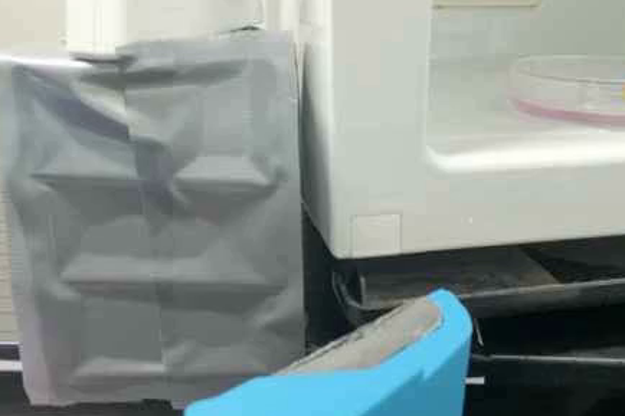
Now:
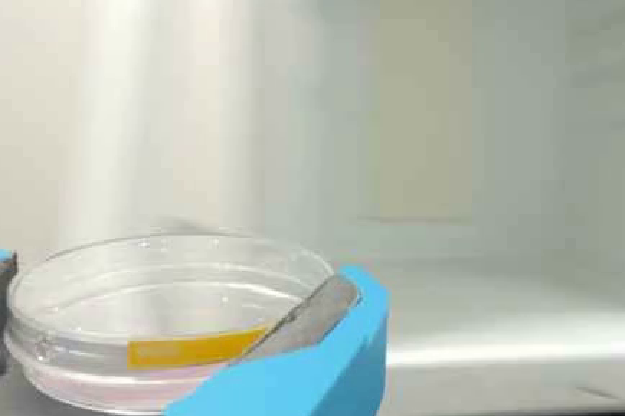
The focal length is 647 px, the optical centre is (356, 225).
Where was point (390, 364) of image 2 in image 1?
[542, 161]
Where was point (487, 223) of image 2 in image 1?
[564, 12]
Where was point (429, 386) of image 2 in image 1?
[591, 190]
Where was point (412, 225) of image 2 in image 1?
[472, 14]
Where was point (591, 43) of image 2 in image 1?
out of view
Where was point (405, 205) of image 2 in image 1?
out of view
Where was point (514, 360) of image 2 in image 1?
out of view
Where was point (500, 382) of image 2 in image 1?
out of view
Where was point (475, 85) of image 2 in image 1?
out of view
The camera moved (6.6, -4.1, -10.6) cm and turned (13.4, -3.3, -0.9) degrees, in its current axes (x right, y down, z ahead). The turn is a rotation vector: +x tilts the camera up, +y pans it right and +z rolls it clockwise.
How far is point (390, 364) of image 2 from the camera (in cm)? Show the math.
Match in image 1: (542, 161)
Lens distortion: small
Corrected for the turn = (542, 161) rotated by (-13.4, 3.3, 0.9) degrees = (584, 317)
Parallax in x = 584 - 390 = 194 px
Pixels from centre = 584 - 356 = 228 px
Depth = (focal length · move right - pixels from centre · move ahead) / parallax = (647 · 6.6 - 228 · (-10.6)) / 194 = (4270.2 - (-2416.8)) / 194 = 6687 / 194 = 34.5 cm
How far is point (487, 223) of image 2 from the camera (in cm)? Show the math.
Match in image 1: (564, 12)
Lens distortion: small
Corrected for the turn = (564, 12) rotated by (-13.4, 3.3, 0.9) degrees = (597, 171)
Parallax in x = 597 - 487 = 110 px
Pixels from centre = 597 - 356 = 241 px
Depth = (focal length · move right - pixels from centre · move ahead) / parallax = (647 · 6.6 - 241 · (-10.6)) / 110 = (4270.2 - (-2554.6)) / 110 = 6824.8 / 110 = 62.0 cm
